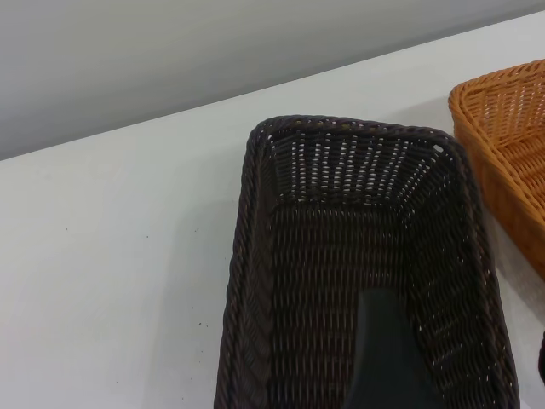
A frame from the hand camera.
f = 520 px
Between pixel (438, 353) and the black basket near (324, 256), the lens is nearest to pixel (438, 353).
The depth at pixel (343, 27) is 69.2 centimetres.
As the crow flies, the black basket near (324, 256) to pixel (109, 221) is 21.7 centimetres.
Measured from the camera, pixel (519, 362) is 46.5 centimetres away.
Along the camera's viewing axis, pixel (341, 232) is 52.4 centimetres out.
The estimated depth of pixel (157, 181) from the camera is 55.9 centimetres.
Of pixel (109, 221) and pixel (441, 271), the more remote from the camera is pixel (109, 221).
